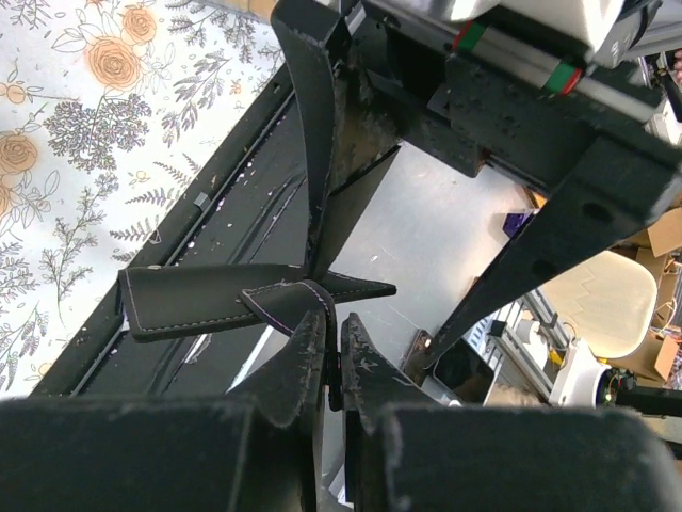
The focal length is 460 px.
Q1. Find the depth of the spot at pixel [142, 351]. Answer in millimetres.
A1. approximately 405 mm

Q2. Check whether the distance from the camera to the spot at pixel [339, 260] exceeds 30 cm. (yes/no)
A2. yes

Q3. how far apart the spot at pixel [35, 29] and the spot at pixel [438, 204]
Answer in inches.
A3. approximately 19.6 in

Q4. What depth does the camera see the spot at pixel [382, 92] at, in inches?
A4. approximately 6.5 in

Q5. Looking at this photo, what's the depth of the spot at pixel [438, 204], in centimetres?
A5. approximately 66.1 cm

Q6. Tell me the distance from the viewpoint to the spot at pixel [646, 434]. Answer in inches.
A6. approximately 1.3 in

